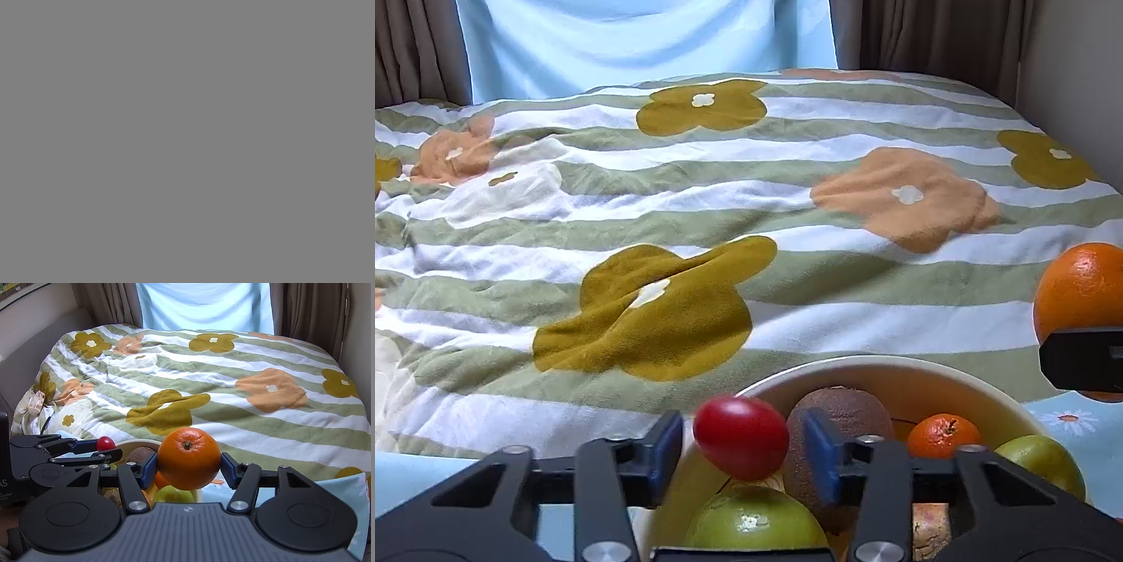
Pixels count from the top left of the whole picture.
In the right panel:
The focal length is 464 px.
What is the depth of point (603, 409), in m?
0.434
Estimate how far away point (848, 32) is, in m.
1.095
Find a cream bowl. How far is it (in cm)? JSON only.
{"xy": [875, 366], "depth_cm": 20.7}
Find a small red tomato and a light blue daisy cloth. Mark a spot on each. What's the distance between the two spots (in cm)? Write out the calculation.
Small red tomato: pixel (741, 445), depth ≈ 13.7 cm
Light blue daisy cloth: pixel (1122, 445), depth ≈ 19.6 cm
Difference across the image ≈ 22.8 cm
Depth difference = 19.6 − 13.7 = 5.9 cm
Total distance = √(difference across the image² + depth difference²) = √(22.8² + 5.9²) = 23.6 cm
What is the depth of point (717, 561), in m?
0.063
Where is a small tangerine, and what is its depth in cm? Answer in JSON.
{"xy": [943, 435], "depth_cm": 18.4}
